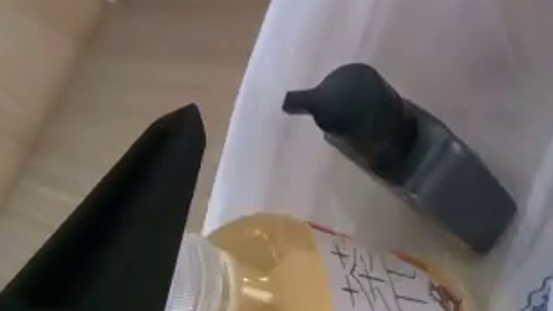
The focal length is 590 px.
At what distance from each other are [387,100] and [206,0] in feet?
1.281

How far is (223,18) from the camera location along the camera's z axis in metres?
0.539

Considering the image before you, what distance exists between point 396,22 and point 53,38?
39.9 cm

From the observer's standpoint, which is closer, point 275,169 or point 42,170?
point 275,169

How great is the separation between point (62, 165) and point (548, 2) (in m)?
0.445

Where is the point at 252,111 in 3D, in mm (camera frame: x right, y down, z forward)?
(-9, -19, 269)

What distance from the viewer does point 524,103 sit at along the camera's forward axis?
0.318 meters

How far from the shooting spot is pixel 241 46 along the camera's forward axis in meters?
0.506

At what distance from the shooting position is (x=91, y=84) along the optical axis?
620 millimetres

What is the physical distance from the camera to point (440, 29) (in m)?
0.321

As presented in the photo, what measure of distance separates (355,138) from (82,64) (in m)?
0.468

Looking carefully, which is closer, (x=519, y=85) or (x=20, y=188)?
(x=519, y=85)

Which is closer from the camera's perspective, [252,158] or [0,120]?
[252,158]

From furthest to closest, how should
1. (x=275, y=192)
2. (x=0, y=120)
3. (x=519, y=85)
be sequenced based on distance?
(x=0, y=120) → (x=519, y=85) → (x=275, y=192)

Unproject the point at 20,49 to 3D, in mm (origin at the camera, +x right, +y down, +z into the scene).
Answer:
(-225, -95, 584)

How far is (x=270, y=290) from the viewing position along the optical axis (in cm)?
16.9

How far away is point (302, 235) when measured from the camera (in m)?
0.183

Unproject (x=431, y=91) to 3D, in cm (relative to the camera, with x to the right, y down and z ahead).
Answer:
(8.7, -3.6, 32.5)

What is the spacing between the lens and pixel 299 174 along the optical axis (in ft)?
0.883

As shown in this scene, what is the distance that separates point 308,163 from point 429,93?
0.096 meters

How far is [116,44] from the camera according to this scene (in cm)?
62.6

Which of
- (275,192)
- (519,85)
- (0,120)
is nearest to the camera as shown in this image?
(275,192)

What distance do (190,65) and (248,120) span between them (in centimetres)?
28.2
